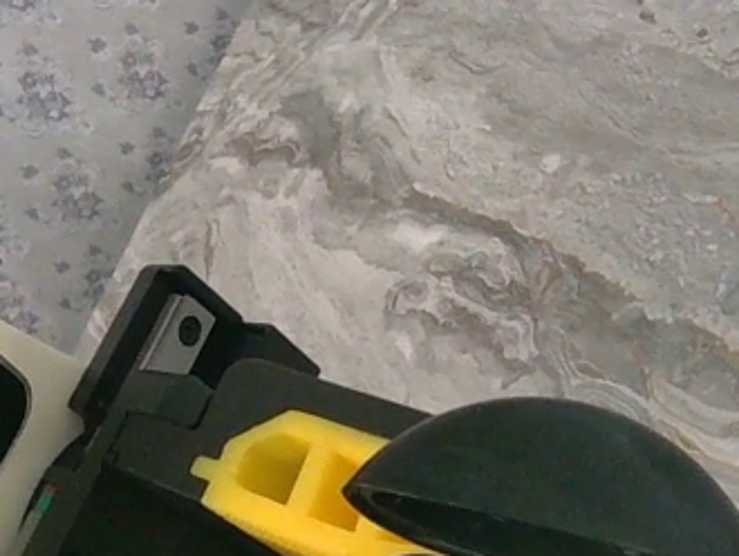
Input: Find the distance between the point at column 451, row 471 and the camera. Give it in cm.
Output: The camera is 9.5 cm from the point at column 451, row 471.
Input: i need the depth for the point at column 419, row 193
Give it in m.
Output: 0.496 m.
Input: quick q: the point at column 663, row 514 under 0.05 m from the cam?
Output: Nope
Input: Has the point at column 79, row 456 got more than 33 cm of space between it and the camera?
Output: Nope
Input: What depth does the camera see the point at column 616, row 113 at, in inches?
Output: I'd say 17.1 in.
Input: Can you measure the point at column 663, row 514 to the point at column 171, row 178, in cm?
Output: 63.9 cm or so.
